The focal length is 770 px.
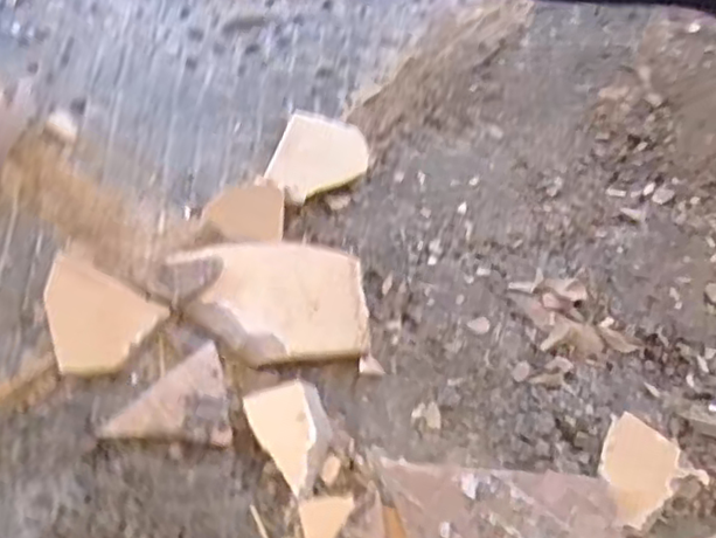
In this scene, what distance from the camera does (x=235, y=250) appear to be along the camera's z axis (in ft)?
1.762

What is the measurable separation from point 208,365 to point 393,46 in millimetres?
308

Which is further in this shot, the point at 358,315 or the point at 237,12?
the point at 237,12

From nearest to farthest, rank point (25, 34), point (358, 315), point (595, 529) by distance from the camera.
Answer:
point (595, 529), point (358, 315), point (25, 34)

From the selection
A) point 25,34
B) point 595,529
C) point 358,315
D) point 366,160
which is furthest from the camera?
point 25,34

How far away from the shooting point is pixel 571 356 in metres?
0.521

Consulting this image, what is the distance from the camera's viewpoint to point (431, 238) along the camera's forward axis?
22.15 inches

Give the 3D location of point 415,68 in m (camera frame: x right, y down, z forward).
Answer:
(0.047, -0.165, 0.628)

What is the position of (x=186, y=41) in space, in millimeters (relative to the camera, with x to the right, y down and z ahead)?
(-142, -189, 643)

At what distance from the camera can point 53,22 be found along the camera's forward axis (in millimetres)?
654

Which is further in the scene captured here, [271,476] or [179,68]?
[179,68]

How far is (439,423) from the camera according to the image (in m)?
0.502

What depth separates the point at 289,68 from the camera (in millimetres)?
628

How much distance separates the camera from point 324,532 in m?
0.458

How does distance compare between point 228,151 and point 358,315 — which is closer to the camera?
point 358,315

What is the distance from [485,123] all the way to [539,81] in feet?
0.206

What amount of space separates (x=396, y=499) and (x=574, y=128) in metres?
0.323

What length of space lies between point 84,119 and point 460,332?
336 millimetres

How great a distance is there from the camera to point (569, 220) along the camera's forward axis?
56.9 centimetres

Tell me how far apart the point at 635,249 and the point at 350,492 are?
272 mm

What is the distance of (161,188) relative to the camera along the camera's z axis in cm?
58.4

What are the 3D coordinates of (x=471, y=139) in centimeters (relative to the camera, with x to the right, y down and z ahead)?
(8.9, -10.2, 60.1)

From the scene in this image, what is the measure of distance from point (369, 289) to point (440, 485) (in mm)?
148
